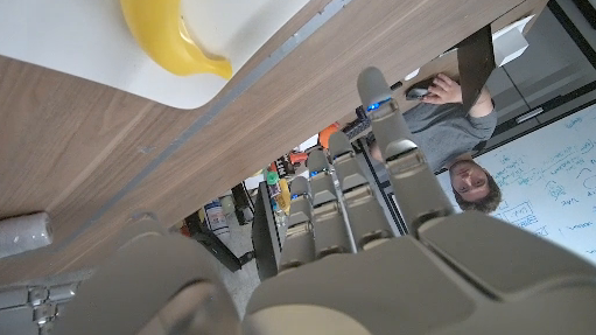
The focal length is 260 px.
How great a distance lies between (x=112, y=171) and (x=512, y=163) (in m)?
2.04

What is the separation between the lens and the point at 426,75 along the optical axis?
960mm

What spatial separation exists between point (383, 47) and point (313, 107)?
0.424 ft

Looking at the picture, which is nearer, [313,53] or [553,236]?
[313,53]

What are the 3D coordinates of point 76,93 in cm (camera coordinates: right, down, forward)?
(-20.9, -6.4, 22.8)

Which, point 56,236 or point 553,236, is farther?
point 553,236

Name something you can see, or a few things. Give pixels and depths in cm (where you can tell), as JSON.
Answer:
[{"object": "banana", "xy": [159, 16]}, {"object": "plate", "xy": [264, 7], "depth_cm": 22.7}]

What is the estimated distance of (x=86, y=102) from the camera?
240mm

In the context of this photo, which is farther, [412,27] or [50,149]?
[412,27]

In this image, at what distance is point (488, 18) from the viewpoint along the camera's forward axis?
0.45 m

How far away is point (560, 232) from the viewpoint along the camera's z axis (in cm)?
157.3

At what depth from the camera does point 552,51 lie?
1.80 metres

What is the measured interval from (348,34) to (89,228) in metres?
0.57

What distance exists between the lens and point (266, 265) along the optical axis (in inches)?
34.26

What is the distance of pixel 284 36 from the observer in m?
0.29

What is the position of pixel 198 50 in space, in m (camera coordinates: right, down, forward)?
(-0.085, -0.090, 0.219)

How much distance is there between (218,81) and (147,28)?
0.332ft

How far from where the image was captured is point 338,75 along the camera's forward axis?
401 mm
